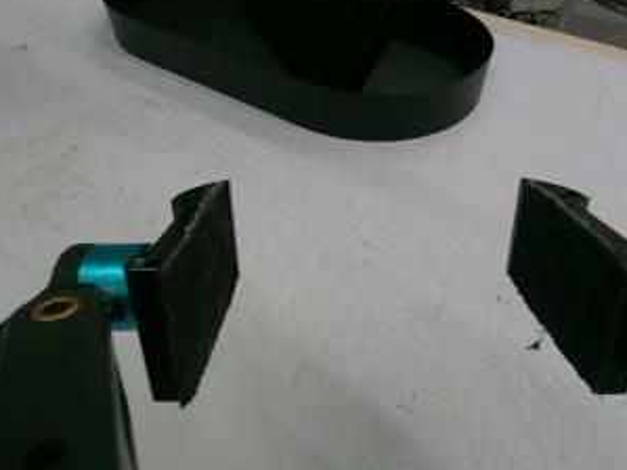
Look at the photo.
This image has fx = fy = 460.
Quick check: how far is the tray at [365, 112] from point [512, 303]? The distance from the tray at [365, 112] to point [512, 303] is 125 millimetres.
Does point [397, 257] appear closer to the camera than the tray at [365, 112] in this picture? Yes.
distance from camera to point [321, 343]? From the viewpoint of this photo, point [321, 343] is 170 millimetres away.
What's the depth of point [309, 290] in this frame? Point [309, 290] appears at a camera distance of 187 millimetres.
